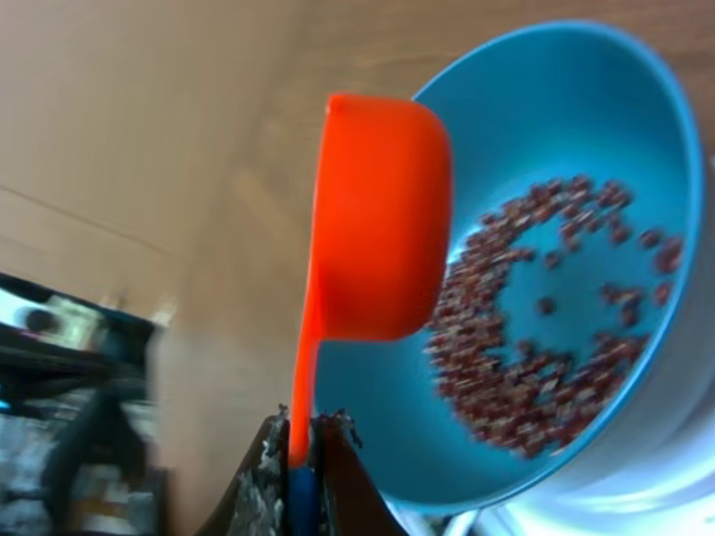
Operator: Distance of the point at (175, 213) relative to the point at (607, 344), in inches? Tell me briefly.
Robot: Close to 33.7 inches.
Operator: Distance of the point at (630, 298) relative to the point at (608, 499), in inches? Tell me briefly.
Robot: Close to 2.6 inches.
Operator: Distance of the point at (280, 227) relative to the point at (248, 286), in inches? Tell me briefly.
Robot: Close to 3.6 inches.
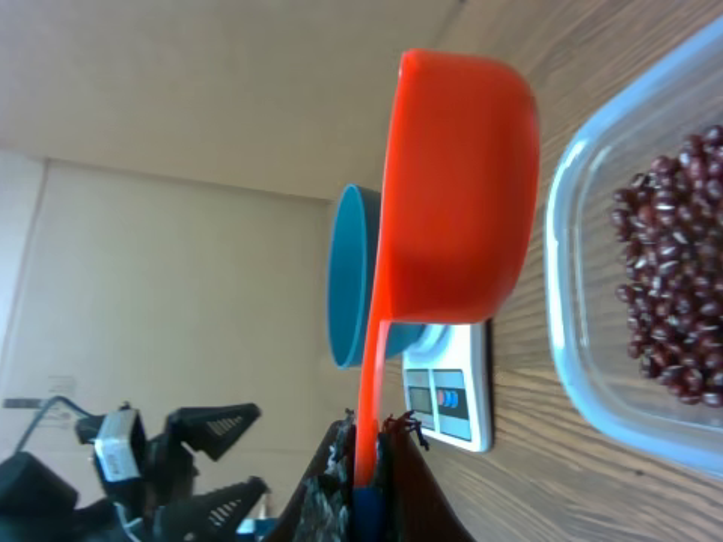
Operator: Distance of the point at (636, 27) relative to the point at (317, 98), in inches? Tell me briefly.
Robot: Close to 21.5 inches.
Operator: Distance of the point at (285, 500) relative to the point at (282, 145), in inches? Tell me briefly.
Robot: Close to 31.7 inches.
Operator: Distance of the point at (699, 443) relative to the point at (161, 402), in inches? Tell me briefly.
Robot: Close to 45.0 inches.
